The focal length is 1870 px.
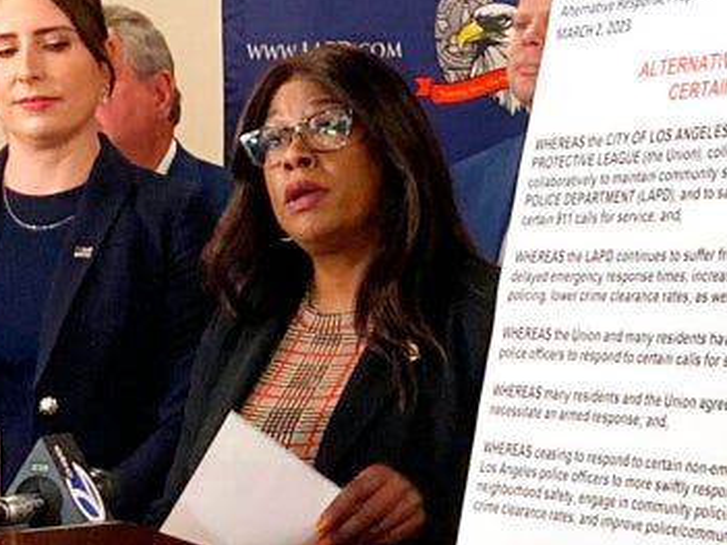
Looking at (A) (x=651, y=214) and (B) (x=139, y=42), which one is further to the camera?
(B) (x=139, y=42)

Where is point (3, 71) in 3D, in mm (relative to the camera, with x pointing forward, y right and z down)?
(3187, -607, -339)

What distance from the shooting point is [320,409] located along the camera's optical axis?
2667 millimetres

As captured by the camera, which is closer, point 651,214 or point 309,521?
point 651,214

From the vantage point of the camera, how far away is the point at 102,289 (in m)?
3.16

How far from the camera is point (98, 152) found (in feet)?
10.8

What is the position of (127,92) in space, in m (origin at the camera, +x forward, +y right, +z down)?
(4.23, -0.53, -0.40)

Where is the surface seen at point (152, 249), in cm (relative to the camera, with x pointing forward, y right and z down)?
(321, -36, -4)

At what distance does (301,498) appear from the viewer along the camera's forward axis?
2318mm

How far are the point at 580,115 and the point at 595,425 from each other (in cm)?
31

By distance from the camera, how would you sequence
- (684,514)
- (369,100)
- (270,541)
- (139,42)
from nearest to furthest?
(684,514) < (270,541) < (369,100) < (139,42)

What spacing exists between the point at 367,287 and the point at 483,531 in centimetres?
97

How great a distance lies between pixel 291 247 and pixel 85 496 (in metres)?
0.94

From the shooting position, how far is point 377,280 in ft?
8.99

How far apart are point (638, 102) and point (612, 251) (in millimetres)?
145

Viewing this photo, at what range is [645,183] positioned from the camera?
1741 millimetres

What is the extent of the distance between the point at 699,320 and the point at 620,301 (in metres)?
0.10

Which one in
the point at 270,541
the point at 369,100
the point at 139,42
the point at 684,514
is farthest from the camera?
the point at 139,42

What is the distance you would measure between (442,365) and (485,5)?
1187 mm

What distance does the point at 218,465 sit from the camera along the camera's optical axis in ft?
7.46

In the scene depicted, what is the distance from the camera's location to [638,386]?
169cm

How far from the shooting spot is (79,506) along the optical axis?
6.60ft

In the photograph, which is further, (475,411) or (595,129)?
(475,411)
